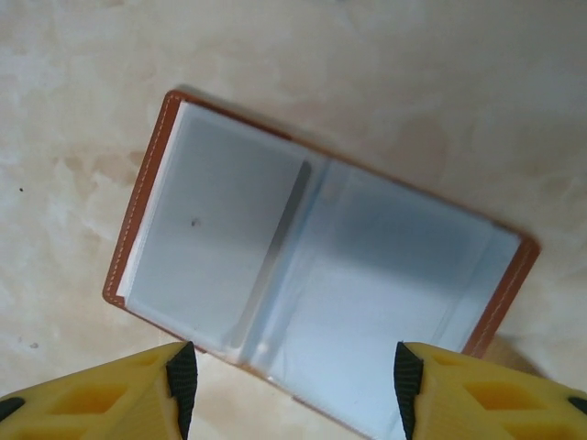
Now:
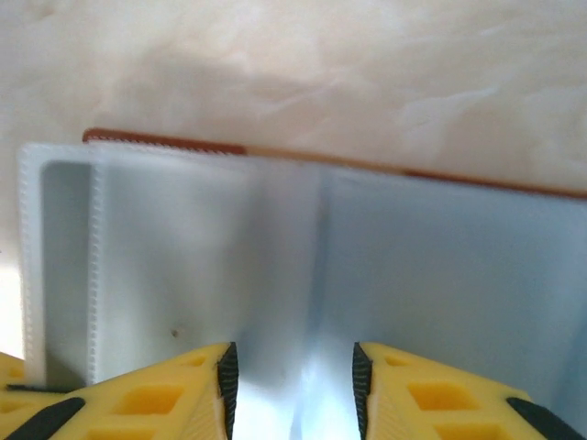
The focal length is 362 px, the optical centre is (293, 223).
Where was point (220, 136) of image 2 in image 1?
[248, 113]
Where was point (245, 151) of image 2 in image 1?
[265, 126]
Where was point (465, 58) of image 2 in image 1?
[415, 86]
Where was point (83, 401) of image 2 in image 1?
on the gripper
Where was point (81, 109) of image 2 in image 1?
[133, 79]
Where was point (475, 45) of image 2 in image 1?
[421, 79]
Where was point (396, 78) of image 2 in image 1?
[373, 92]
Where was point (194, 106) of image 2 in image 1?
[231, 90]
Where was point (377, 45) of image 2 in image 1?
[364, 69]
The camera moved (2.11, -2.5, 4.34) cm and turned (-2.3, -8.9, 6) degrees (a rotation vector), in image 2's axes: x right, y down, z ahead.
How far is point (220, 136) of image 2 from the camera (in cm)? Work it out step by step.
Same point in image 1: (248, 113)
Lens distortion: small
Without the rotation = (248, 113) rotated by (2.3, 8.9, -6) degrees = (292, 100)
Parallax in x = 292 - 220 = 72 px
Pixels from centre = 292 - 293 = -1 px
Depth = (focal length * move right - pixels from centre * move ahead) / parallax = (362 * 2.11 - (-1) * 4.34) / 72 = (763.82 - (-4.34)) / 72 = 768.16 / 72 = 10.7 cm
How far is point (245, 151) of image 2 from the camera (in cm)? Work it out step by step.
Same point in image 1: (265, 126)
Lens distortion: small
Without the rotation = (265, 126) rotated by (2.3, 8.9, -6) degrees = (310, 111)
Parallax in x = 310 - 245 = 65 px
Pixels from centre = 310 - 293 = 17 px
Depth = (focal length * move right - pixels from centre * move ahead) / parallax = (362 * 2.11 - 17 * 4.34) / 65 = (763.82 - 73.78) / 65 = 690.04 / 65 = 10.6 cm
